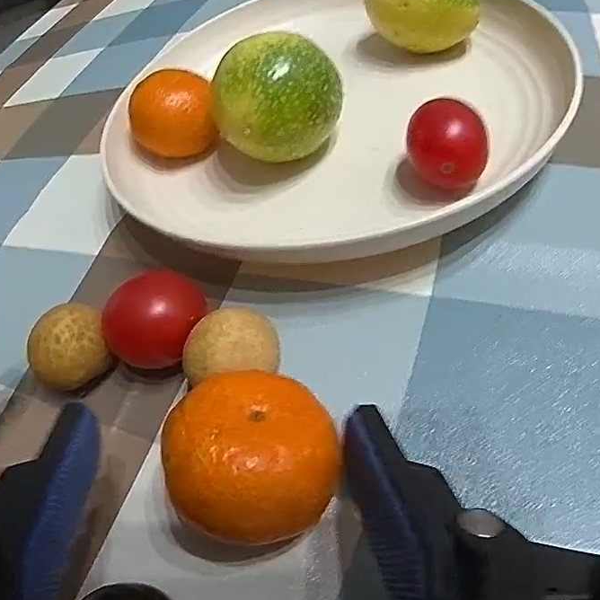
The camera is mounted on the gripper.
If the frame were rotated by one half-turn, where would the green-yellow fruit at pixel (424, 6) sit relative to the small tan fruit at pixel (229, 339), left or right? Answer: left
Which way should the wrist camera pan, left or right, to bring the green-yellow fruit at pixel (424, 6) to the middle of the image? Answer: right
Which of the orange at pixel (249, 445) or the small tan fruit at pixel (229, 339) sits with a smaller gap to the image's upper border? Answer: the small tan fruit
